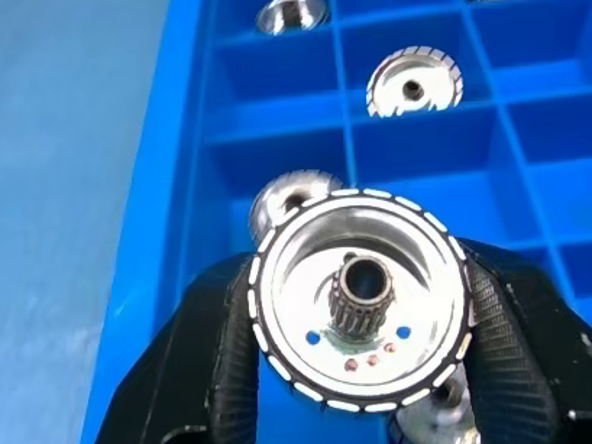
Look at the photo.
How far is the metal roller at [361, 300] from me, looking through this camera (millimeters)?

86 millimeters

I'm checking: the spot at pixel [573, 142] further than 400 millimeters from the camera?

No

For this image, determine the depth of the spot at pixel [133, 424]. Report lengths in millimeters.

66 millimeters

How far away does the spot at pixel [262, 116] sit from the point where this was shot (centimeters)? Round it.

24 centimeters

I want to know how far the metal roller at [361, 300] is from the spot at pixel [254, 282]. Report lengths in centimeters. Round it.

2 centimeters

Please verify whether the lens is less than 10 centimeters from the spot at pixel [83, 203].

No

